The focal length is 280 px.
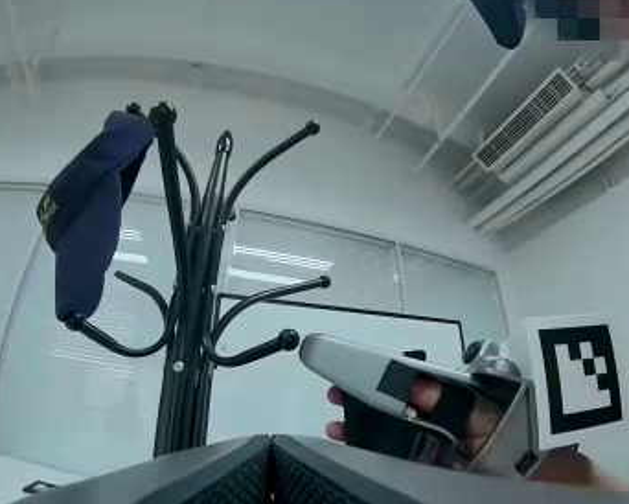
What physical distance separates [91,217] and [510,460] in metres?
0.351

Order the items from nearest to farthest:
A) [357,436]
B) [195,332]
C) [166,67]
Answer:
[357,436]
[195,332]
[166,67]

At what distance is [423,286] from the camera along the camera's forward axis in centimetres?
176.0

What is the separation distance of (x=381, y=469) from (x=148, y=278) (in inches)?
54.25

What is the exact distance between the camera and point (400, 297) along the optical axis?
5.404ft

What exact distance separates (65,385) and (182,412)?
3.834ft

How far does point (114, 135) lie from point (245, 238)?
121.5 cm

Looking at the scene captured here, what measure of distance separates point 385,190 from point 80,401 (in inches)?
86.02

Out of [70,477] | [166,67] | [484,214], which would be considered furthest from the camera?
[484,214]

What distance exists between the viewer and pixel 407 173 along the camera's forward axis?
2186 mm

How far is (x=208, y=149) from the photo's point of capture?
5.407 ft

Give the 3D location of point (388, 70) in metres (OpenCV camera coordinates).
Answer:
(0.523, -1.239, 1.778)

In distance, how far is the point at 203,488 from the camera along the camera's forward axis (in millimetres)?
52

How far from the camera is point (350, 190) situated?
1.871 m

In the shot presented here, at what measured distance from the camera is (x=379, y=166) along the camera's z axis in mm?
2095

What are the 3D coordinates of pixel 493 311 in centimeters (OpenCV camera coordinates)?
(137.9, 41.1, 194.0)

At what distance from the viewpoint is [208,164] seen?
1596 millimetres

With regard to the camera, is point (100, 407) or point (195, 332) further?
point (100, 407)

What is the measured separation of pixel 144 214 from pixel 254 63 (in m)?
1.237

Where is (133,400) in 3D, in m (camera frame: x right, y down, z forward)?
(-0.768, 0.617, 0.917)

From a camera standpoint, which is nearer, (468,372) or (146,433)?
(468,372)

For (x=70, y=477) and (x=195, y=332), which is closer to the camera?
(x=195, y=332)

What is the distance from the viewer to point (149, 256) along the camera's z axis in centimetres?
123.2
